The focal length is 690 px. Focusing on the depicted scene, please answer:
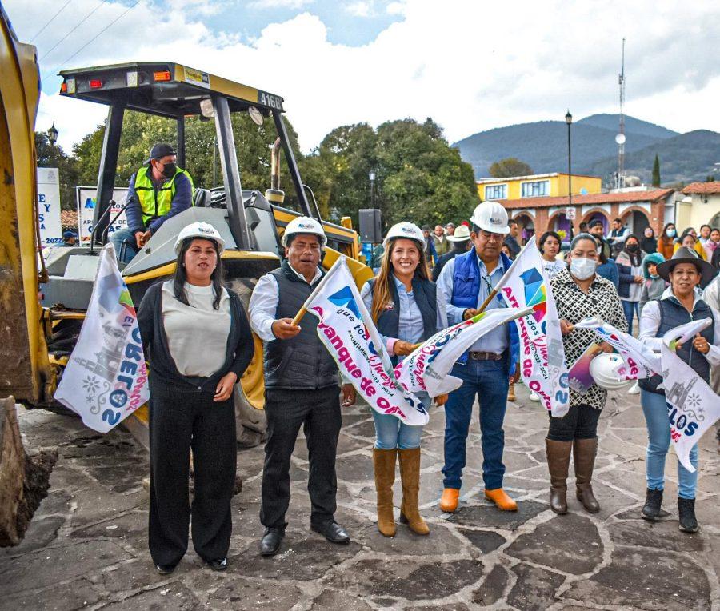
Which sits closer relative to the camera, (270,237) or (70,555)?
(70,555)

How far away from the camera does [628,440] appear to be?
251 inches

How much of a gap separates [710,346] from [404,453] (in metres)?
2.07

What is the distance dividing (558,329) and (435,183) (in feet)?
133

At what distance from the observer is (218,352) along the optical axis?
3803mm

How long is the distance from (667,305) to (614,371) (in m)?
0.60

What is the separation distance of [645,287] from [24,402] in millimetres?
7357

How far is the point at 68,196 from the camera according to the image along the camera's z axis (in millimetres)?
33375

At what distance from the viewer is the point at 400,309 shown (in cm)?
440

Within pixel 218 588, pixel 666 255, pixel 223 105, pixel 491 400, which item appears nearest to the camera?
pixel 218 588

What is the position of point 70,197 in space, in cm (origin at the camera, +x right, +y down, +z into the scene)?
(-1408, -526, 3341)

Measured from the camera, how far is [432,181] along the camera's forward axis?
44062mm

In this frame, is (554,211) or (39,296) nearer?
(39,296)

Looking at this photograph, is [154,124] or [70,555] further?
[154,124]

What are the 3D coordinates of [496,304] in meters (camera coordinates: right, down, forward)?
(0.93, -0.01, 4.71)

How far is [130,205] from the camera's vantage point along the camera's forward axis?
18.6 feet

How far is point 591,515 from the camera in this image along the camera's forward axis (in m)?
4.64

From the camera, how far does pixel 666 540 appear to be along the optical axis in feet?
13.9

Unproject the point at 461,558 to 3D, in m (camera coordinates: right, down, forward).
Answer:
(0.59, 1.47, 4.00)

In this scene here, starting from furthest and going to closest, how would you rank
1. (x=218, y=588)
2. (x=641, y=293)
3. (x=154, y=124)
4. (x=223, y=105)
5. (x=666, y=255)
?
1. (x=154, y=124)
2. (x=666, y=255)
3. (x=641, y=293)
4. (x=223, y=105)
5. (x=218, y=588)

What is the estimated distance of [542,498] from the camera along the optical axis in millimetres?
4953

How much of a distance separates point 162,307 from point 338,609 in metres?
1.82

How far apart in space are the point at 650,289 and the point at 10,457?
757 cm
